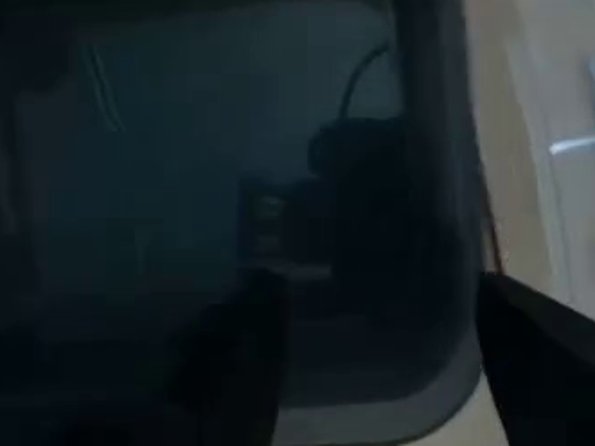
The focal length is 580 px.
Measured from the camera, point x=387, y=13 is 0.24m away.
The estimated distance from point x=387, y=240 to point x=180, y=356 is 0.18m.
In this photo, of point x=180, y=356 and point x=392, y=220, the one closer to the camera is point x=180, y=356.
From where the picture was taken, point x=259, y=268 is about 0.26m away.
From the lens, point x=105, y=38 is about 0.25m away.
